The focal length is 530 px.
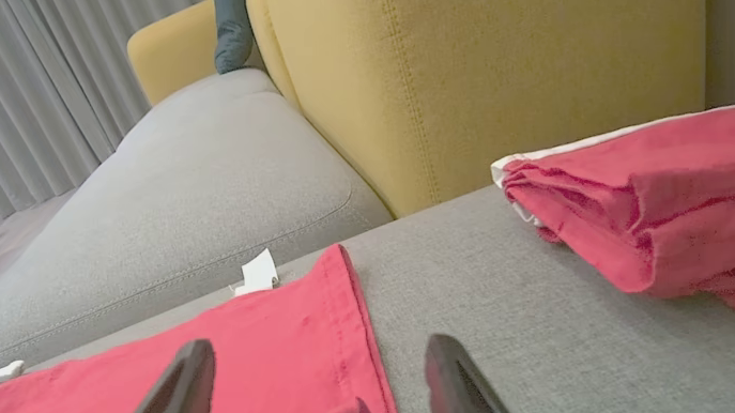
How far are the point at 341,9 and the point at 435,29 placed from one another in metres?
0.12

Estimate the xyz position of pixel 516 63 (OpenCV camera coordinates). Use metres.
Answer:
(0.127, -0.120, 0.503)

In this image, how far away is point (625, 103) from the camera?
53.8cm

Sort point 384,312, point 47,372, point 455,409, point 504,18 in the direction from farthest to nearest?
point 504,18
point 47,372
point 384,312
point 455,409

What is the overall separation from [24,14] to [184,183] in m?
3.27

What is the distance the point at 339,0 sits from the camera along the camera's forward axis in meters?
0.56

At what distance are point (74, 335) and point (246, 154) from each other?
383 mm

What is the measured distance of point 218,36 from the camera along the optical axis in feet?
7.82

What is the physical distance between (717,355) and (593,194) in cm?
7.1

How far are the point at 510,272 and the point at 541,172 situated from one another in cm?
5.0

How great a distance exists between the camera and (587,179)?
0.22m

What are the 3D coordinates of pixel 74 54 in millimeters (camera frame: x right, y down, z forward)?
(-1838, -956, 3361)

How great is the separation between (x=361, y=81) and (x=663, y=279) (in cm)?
42.6

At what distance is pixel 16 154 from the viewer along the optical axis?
3415 mm

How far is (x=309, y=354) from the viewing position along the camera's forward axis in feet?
0.80

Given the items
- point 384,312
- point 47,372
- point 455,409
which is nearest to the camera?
point 455,409

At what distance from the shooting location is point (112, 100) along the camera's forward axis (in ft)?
11.45

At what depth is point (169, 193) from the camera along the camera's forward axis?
72.9 centimetres

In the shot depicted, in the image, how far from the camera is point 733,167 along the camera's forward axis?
0.19m

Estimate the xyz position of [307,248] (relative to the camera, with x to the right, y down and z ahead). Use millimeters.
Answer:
(-64, 45, 565)

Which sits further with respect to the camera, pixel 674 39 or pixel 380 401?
pixel 674 39

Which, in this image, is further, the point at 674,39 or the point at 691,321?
the point at 674,39

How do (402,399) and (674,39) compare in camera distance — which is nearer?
(402,399)
